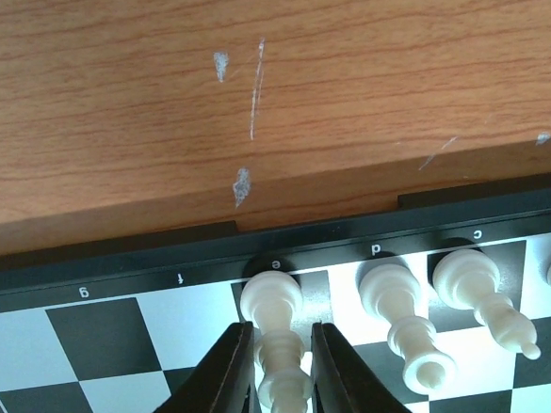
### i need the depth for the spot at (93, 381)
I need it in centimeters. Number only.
13.3

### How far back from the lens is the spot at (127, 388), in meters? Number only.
0.134

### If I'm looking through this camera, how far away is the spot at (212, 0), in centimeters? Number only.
10.6

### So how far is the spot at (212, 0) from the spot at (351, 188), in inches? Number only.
2.8

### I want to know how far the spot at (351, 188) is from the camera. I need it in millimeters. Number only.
125

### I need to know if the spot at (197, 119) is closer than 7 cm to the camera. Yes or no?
no

